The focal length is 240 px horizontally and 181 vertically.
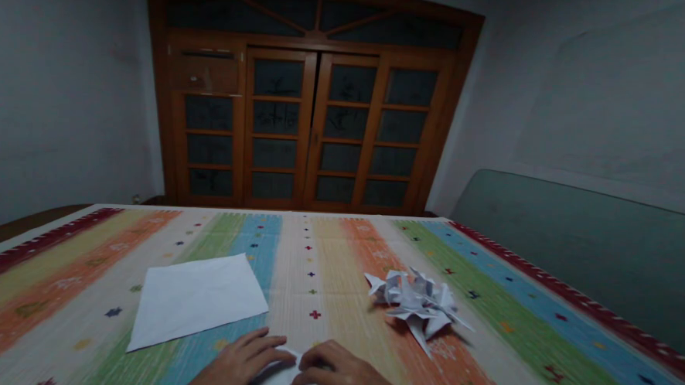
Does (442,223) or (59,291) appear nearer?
(59,291)

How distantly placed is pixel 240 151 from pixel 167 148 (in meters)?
0.682

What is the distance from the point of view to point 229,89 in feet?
5.737

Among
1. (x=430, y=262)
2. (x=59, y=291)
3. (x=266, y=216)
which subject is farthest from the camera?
(x=266, y=216)

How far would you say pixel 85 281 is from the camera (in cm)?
44.9

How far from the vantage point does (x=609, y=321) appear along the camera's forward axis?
0.616 meters

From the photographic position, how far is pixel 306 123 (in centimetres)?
209.3

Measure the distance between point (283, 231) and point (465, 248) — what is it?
0.566 m

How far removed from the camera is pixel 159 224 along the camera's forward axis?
697 mm

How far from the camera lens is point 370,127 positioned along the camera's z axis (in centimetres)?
217.5

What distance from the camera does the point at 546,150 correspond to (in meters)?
1.613

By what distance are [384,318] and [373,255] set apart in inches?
8.84

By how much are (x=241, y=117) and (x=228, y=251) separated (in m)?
1.811

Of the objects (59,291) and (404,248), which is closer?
(59,291)

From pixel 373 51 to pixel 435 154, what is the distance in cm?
133.3

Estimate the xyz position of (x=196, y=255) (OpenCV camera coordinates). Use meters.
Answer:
(-0.367, 0.210, 0.581)

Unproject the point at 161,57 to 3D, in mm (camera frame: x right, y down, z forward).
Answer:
(-1409, -1393, 1560)

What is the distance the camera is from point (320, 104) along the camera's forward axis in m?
2.010

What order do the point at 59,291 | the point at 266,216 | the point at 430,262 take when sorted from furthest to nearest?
the point at 266,216 → the point at 430,262 → the point at 59,291

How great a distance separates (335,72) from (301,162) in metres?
1.076

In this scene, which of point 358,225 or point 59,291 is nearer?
point 59,291

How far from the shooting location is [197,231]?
0.683 metres

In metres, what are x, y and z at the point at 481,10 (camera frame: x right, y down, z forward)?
(0.977, -1.714, 1.686)
